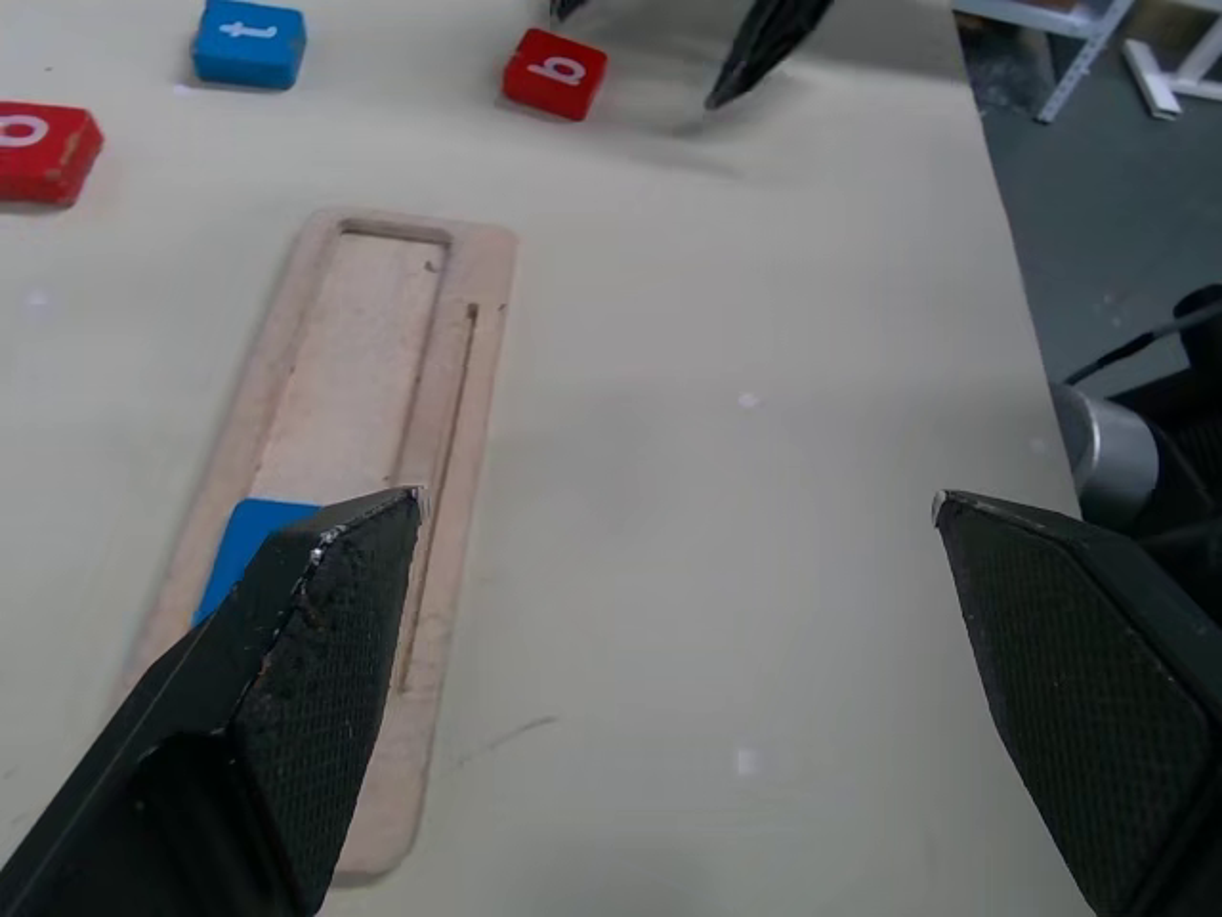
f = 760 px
the red block at pixel (554,75) aperture needed = 3.0 cm
range to the red block at pixel (554,75) = 25.3 cm
true distance the blue block at pixel (249,42) to the long pale wooden tray at pixel (363,396) = 14.3 cm
depth to the long pale wooden tray = 18.7 cm
